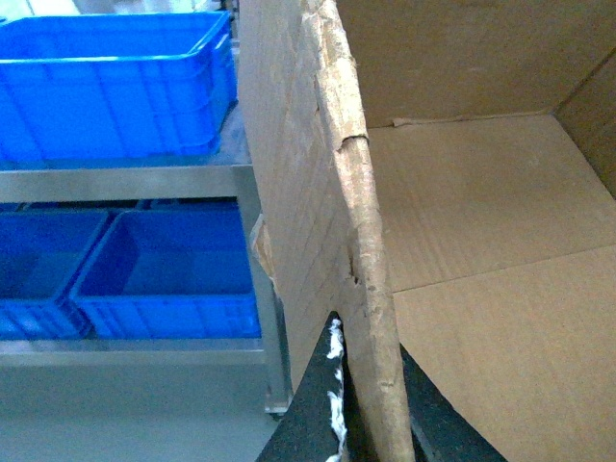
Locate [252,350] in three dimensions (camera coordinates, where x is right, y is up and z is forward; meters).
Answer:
(-0.147, -0.263, 0.906)

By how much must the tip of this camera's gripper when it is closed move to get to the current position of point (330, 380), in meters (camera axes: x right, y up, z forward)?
(-0.006, -0.002, -0.033)

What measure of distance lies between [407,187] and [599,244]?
16.8 cm

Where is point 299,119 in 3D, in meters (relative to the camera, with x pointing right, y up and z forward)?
(-0.004, 0.033, 0.107)

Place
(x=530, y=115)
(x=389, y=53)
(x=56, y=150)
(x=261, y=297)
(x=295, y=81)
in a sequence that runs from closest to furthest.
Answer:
(x=295, y=81), (x=389, y=53), (x=530, y=115), (x=56, y=150), (x=261, y=297)

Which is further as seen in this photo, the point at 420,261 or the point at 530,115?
the point at 530,115

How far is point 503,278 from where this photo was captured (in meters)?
0.29

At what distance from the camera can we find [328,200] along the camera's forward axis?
0.283 feet

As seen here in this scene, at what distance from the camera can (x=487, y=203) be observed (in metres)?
0.32

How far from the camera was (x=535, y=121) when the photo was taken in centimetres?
37.7

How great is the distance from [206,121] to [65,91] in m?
0.19

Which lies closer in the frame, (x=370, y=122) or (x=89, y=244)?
(x=370, y=122)

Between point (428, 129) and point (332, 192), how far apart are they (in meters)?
0.30

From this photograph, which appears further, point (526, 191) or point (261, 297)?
point (261, 297)

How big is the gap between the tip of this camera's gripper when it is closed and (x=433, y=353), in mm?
182

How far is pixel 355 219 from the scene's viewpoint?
0.07 metres

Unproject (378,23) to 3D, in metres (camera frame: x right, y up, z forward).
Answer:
(0.040, 0.138, 0.246)

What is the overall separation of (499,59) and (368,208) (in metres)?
0.30

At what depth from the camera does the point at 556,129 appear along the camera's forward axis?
376mm

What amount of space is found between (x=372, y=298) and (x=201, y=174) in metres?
0.56

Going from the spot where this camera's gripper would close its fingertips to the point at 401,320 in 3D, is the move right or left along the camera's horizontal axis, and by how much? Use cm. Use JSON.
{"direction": "right", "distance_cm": 5.1}

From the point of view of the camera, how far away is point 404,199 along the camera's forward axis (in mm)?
314

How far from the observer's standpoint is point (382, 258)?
6.8cm

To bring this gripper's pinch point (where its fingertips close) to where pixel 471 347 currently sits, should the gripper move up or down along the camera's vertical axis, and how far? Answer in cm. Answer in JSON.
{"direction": "down", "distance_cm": 5.2}

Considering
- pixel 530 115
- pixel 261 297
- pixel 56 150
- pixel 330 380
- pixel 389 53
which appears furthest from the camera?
pixel 261 297

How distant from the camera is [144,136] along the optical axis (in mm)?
585

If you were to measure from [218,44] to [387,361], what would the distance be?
0.66 meters
